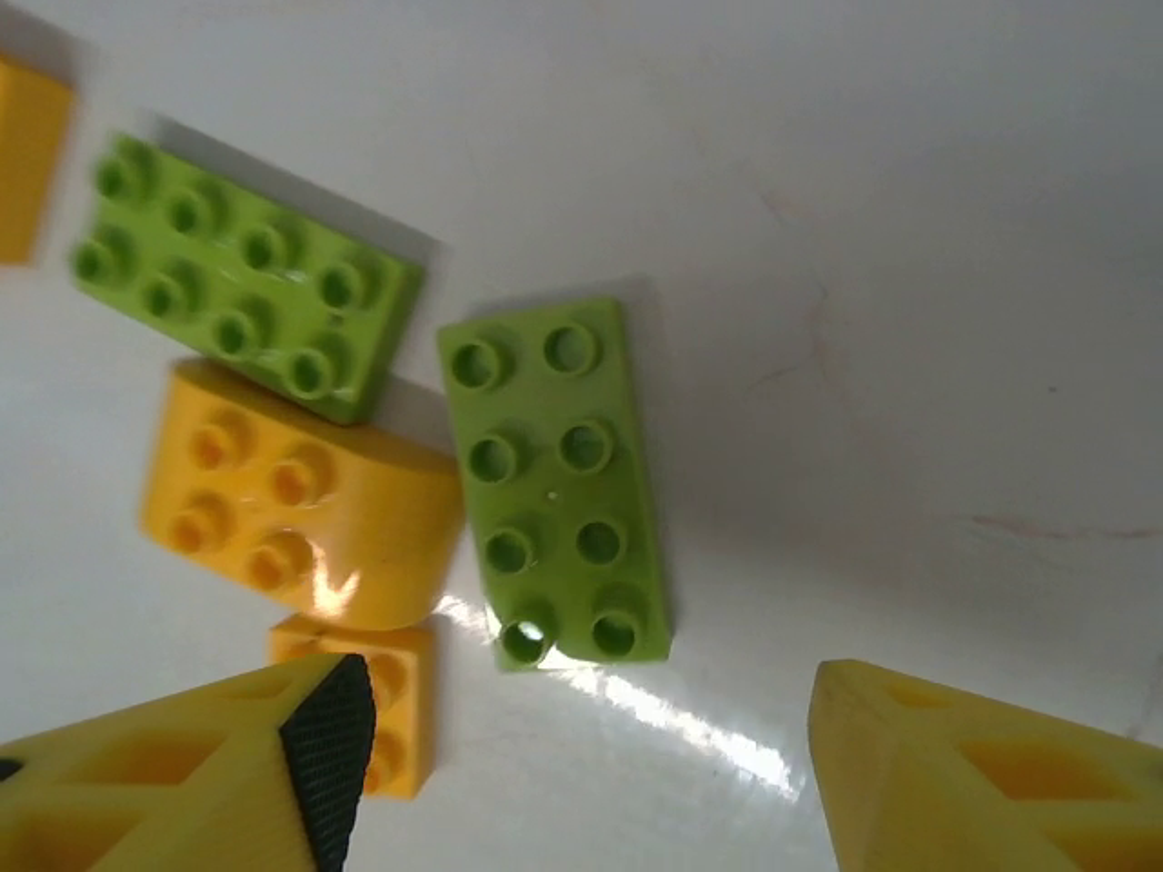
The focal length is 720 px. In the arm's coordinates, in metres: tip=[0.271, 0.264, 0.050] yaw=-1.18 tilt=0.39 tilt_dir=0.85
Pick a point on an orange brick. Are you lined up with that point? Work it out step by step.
Orange brick: pixel (291, 516)
Going straight down, the gripper lands at: (618, 613)
Gap right in the image ≈ -0.058 m
Gap up in the image ≈ 0.015 m
Image right, in the arm's axes = (cos(yaw), sin(yaw)) = (cos(-1.18), sin(-1.18)) = (0.381, -0.925)
Image up, in the arm's axes = (-sin(yaw), cos(yaw)) = (0.925, 0.381)
Move = gap right * image right + gap up * image up = -0.058 * (0.381, -0.925) + 0.015 * (0.925, 0.381) = (-0.008, 0.059) m
Goal = tip + move = (0.271, 0.264) + (-0.008, 0.059) = (0.263, 0.323) m
Length of the move = sqrt((-0.008)^2 + 0.059^2) = 0.060 m
Lined up (within 0.02 m)? 0.060 >= 0.02, so no
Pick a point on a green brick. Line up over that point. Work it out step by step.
Green brick: pixel (556, 482)
Going straight down, the gripper lands at: (618, 613)
Gap right in the image ≈ -0.011 m
Gap up in the image ≈ 0.022 m
Image right, in the arm's axes = (cos(yaw), sin(yaw)) = (cos(-1.18), sin(-1.18)) = (0.381, -0.925)
Image up, in the arm's axes = (-sin(yaw), cos(yaw)) = (0.925, 0.381)
Move = gap right * image right + gap up * image up = -0.011 * (0.381, -0.925) + 0.022 * (0.925, 0.381) = (0.016, 0.019) m
Goal = tip + move = (0.271, 0.264) + (0.016, 0.019) = (0.287, 0.283) m
Length of the move = sqrt(0.016^2 + 0.019^2) = 0.025 m
Lined up before the move (within 0.02 m)? 0.025 >= 0.02, so no
